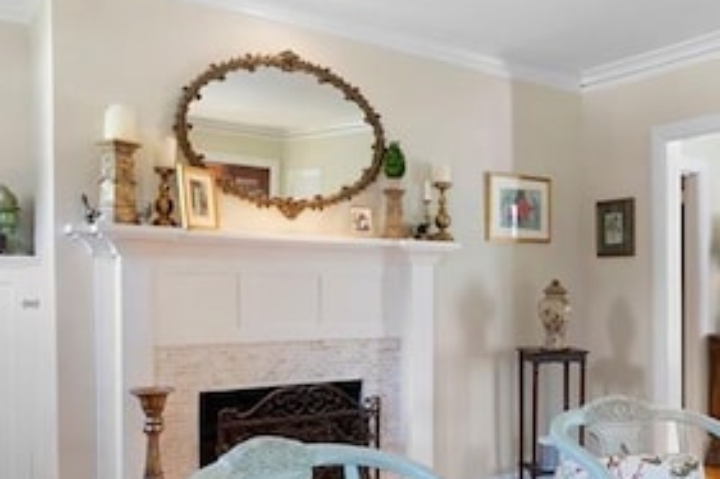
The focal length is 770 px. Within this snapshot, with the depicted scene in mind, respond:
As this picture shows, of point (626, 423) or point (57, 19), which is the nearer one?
point (626, 423)

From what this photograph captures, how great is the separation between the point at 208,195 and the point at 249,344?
2.21 ft

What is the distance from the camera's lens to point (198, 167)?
358 centimetres

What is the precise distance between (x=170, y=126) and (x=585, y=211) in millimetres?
2414

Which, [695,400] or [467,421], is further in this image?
[695,400]

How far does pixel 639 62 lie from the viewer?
167 inches

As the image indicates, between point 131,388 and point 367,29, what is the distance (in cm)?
201

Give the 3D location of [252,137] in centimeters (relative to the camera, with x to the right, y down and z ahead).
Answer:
(-45, -45, 373)

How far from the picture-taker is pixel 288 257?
3726 millimetres

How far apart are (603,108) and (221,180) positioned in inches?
91.0

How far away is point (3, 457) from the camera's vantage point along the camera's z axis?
3.73m

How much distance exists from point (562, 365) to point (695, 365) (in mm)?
1338

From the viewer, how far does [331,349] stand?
3855 mm

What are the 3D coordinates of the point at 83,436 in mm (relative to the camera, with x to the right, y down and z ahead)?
(-1071, 805, 3386)

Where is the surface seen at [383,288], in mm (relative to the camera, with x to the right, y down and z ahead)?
(136, 252, 4002)

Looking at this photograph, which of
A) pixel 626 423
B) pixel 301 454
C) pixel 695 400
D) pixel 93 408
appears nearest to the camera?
pixel 301 454

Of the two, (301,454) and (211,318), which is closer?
(301,454)

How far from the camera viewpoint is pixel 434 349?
406cm

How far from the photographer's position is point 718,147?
530cm

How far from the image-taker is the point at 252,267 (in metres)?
3.65

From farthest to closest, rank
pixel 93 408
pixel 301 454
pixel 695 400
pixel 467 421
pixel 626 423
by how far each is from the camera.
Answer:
pixel 695 400
pixel 467 421
pixel 93 408
pixel 626 423
pixel 301 454

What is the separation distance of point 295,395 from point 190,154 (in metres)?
1.15

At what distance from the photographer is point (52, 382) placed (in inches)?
134
